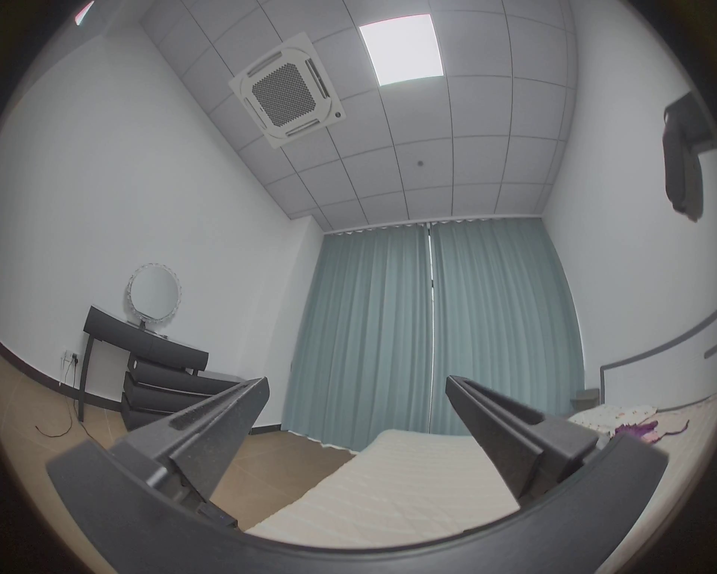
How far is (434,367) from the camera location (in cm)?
172.5

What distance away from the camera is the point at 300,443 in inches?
60.86

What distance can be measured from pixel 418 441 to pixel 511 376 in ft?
3.647

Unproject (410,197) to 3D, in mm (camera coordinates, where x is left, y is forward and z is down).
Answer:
(-660, 2267, -1130)

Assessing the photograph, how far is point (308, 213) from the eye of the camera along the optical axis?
2.770 meters

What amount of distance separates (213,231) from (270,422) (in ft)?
7.074

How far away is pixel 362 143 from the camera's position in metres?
1.704

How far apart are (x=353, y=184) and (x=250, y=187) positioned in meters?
1.336

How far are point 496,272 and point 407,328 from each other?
4.015 feet

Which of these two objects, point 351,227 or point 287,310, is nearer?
point 287,310

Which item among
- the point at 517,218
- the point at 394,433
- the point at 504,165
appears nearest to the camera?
the point at 394,433

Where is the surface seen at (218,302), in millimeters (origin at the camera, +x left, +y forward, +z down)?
(1460, 1763, 157)

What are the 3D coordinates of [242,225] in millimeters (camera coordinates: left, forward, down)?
(1381, 2053, -742)

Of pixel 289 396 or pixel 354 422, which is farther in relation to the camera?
pixel 289 396

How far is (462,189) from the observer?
1989mm

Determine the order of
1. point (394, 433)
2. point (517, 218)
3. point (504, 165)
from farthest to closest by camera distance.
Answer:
1. point (517, 218)
2. point (504, 165)
3. point (394, 433)

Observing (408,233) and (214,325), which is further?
(408,233)

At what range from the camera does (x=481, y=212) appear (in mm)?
2245

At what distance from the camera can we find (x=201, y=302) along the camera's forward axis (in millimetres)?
1574

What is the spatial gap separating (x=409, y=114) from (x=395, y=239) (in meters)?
1.555

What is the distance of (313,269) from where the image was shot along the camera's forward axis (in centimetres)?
280.9

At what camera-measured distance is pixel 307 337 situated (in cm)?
236.1

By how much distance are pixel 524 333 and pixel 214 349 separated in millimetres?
3145
